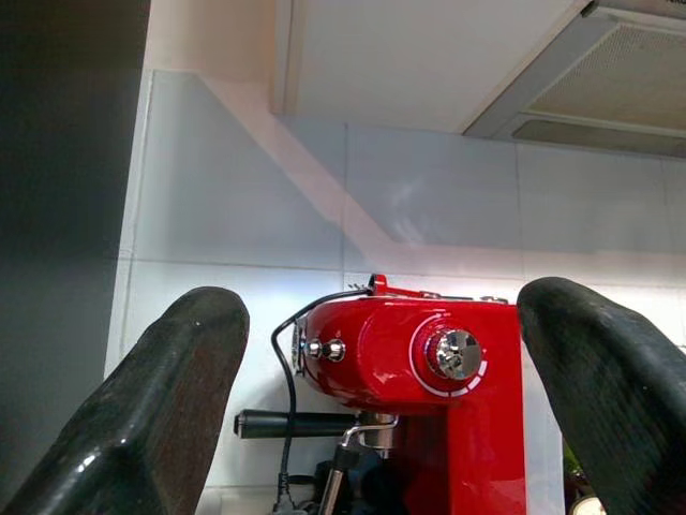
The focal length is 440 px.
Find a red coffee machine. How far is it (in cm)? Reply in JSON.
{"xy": [427, 364], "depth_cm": 38.8}
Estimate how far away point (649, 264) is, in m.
0.780
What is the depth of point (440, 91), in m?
0.599
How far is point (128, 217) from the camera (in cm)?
58.8
